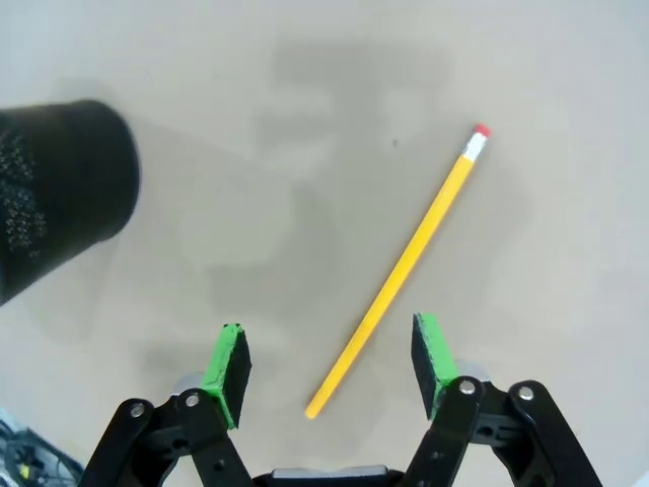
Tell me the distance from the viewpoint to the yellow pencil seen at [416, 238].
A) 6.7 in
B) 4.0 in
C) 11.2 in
A)

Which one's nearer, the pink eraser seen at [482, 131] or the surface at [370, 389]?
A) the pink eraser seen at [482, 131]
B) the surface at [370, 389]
A)

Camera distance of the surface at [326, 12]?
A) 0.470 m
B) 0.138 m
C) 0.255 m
B)

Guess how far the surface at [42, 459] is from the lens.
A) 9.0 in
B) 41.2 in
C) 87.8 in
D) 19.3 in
D)

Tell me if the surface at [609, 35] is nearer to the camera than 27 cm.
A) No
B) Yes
B)

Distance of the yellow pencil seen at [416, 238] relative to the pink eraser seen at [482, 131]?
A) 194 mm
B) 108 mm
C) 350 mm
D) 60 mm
D)

